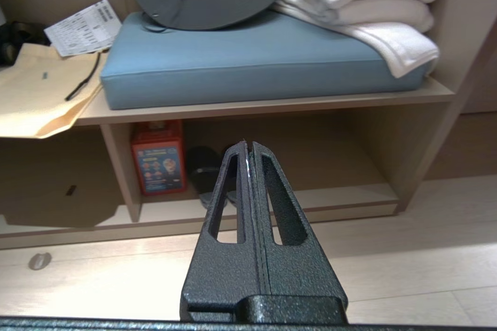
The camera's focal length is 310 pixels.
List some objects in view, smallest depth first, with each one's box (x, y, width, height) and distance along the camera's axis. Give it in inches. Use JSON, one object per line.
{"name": "white towel", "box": [272, 4, 167, 74], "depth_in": 25.3}
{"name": "blue cushion", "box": [101, 11, 325, 99], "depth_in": 25.4}
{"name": "red box", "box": [131, 120, 56, 75], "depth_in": 33.3}
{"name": "black slipper", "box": [186, 146, 36, 63], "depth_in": 39.0}

